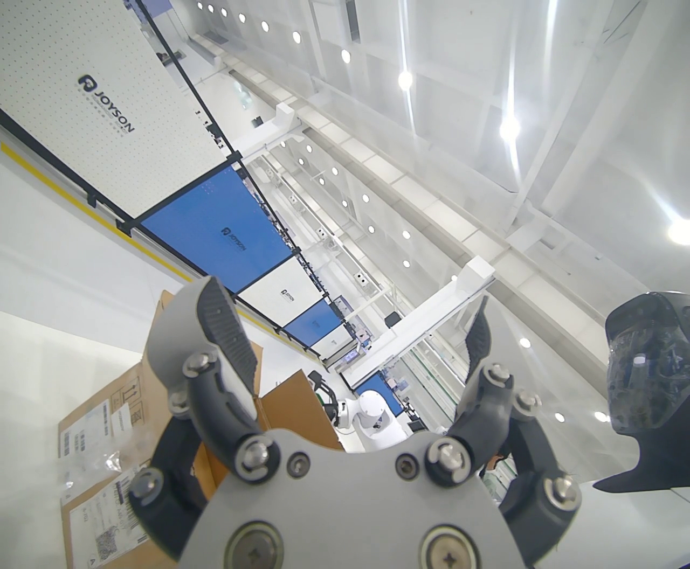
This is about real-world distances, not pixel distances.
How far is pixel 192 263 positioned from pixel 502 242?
5499 millimetres

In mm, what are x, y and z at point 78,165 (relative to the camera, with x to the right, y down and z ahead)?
(-1863, -810, 1612)

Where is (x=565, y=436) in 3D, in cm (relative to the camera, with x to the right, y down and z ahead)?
(457.1, 326.1, 517.8)

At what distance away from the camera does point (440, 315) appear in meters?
5.65

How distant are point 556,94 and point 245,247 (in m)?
4.69

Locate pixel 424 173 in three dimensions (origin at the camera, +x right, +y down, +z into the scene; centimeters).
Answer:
(171.1, -263.9, 605.1)

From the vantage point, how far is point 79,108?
142.7 centimetres

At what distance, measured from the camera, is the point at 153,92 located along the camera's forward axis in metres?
1.59

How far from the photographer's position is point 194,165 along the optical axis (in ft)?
6.64

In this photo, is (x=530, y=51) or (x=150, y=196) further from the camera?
(x=530, y=51)

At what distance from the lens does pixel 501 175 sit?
4782 mm

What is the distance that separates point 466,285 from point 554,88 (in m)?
3.58

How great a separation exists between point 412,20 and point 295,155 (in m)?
5.50

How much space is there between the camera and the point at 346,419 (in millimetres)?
685

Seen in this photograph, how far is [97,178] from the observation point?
67.77 inches

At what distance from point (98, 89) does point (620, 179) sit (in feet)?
18.62

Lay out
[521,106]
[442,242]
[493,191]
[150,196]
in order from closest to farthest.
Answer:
1. [150,196]
2. [521,106]
3. [493,191]
4. [442,242]

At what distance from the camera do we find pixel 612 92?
277.7 cm

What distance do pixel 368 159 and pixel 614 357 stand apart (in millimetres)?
7223

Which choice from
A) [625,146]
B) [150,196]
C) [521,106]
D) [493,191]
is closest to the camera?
[150,196]

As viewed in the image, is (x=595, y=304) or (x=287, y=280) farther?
(x=595, y=304)

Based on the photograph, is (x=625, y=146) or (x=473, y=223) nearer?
(x=625, y=146)

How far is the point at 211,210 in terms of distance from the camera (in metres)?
2.34
